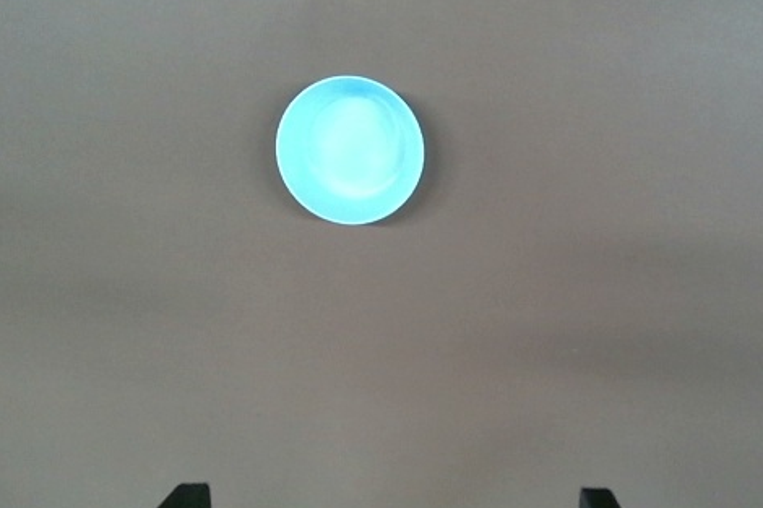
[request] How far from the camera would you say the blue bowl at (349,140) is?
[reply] 0.547 m
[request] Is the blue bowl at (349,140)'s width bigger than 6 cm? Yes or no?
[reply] yes
